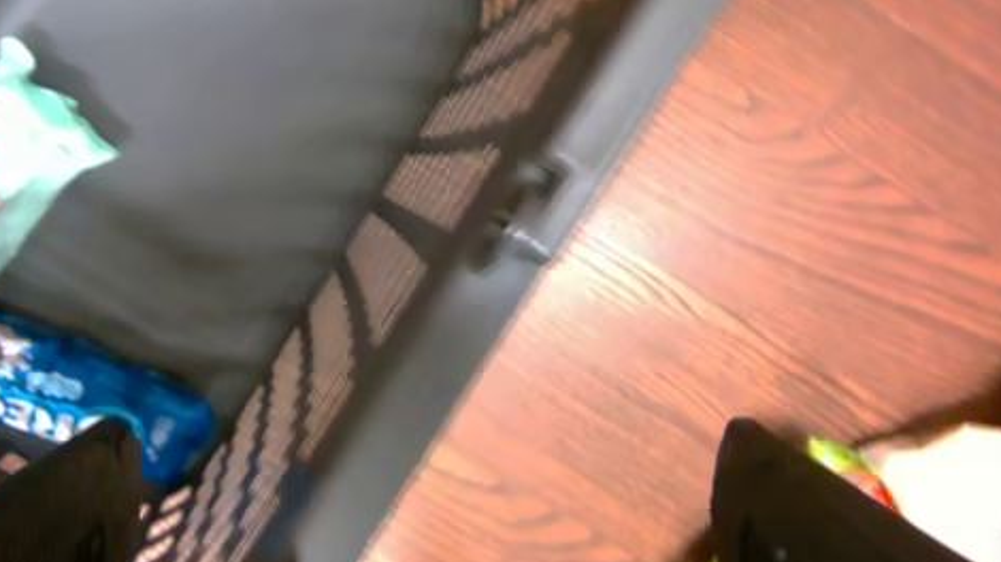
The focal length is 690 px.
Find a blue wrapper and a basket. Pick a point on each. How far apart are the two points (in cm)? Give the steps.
Blue wrapper: pixel (35, 377), depth: about 35.1 cm
Basket: pixel (322, 7), depth: about 38.1 cm
Offset across the image: about 24.4 cm
Depth offset = 38.1 - 35.1 = 3.0 cm
Distance = sqrt(offset across the image^2 + depth offset^2) = sqrt(24.4^2 + 3.0^2) = 24.6 cm
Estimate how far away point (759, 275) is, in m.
0.433
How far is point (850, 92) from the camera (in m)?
0.435
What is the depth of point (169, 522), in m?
0.334
